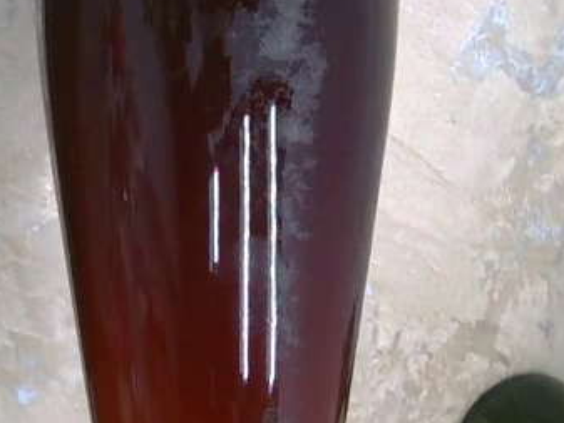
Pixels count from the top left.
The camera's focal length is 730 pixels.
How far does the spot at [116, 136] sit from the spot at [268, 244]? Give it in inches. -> around 0.9 inches
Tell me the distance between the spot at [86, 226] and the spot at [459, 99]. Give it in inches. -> around 9.7 inches
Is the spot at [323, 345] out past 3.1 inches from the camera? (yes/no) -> yes
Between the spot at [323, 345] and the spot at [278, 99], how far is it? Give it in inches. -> around 1.4 inches
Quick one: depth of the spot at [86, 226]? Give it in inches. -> around 3.7 inches
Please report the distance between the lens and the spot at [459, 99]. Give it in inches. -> around 12.4 inches
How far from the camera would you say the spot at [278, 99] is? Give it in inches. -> around 3.4 inches
